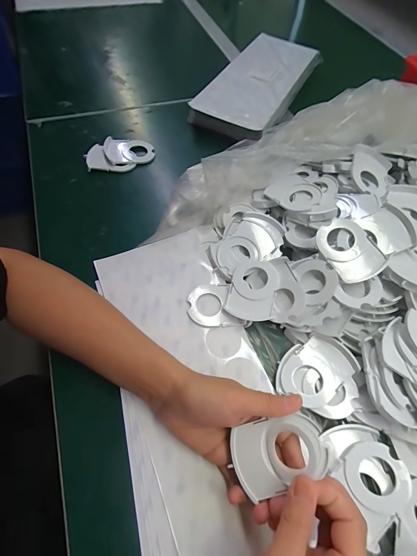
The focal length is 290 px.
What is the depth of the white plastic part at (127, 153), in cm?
48.4
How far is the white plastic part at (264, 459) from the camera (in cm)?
23.2
